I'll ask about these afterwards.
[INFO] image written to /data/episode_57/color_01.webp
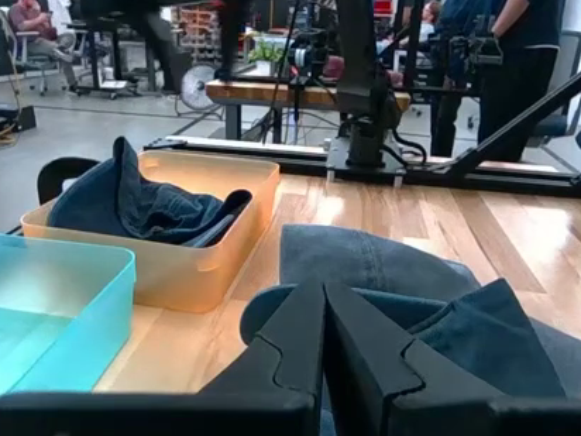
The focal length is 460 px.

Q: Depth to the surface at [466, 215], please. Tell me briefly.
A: I'd estimate 0.633 m.
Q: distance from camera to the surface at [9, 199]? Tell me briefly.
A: Somewhere near 2.634 m.
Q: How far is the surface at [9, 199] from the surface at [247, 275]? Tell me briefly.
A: The distance is about 2.705 m.
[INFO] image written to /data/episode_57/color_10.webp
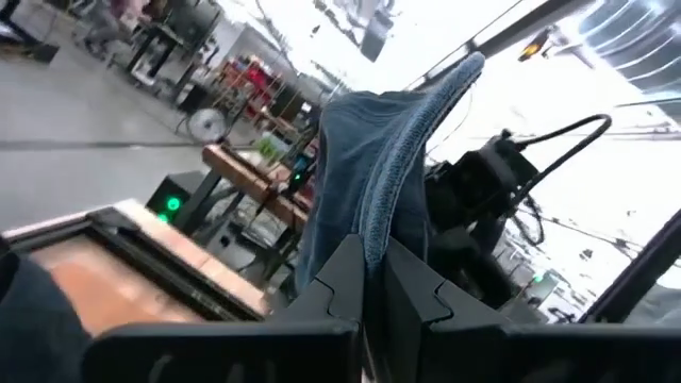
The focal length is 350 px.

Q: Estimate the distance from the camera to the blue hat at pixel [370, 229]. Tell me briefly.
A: Its depth is about 0.092 m.
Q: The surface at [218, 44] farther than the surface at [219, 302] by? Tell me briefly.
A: The surface at [218, 44] sits 3.938 m further back.
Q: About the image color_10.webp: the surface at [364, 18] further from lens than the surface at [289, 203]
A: Yes.
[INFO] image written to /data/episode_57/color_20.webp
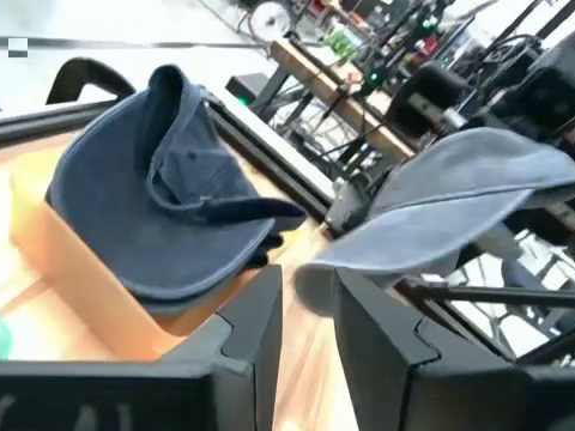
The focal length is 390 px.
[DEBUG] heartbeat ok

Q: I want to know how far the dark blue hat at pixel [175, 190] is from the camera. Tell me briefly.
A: It's roughly 0.368 m from the lens.
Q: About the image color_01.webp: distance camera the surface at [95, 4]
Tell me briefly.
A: About 0.388 m.
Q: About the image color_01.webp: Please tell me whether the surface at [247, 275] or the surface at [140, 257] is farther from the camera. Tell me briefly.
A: The more distant is the surface at [247, 275].
